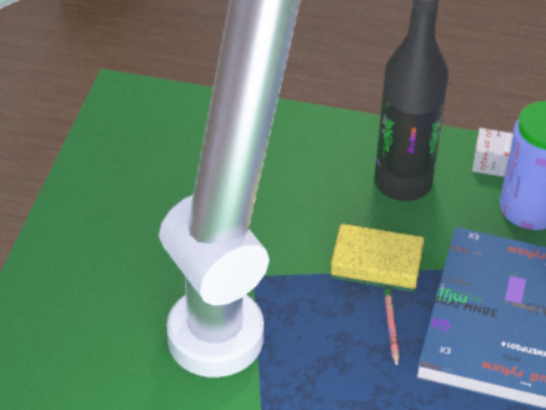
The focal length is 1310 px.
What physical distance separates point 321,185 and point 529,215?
0.27m

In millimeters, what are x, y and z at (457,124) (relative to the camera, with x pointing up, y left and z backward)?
(182, -418, -2954)

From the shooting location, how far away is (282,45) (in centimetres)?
119.9

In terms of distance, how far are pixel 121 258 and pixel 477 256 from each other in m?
0.43

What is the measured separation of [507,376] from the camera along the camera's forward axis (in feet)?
4.75

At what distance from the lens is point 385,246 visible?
1571mm

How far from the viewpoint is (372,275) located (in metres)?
1.55

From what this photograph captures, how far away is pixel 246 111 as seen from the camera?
1.24 meters

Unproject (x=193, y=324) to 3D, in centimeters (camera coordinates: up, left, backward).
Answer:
(-13.1, 8.7, -145.3)

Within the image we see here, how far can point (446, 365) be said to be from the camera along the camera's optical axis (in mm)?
1457

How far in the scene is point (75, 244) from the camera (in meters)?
1.60

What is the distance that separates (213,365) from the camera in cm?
145.2

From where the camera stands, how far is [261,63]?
1201 millimetres

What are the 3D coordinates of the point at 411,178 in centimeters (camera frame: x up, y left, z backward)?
(3.3, -17.3, -163.3)
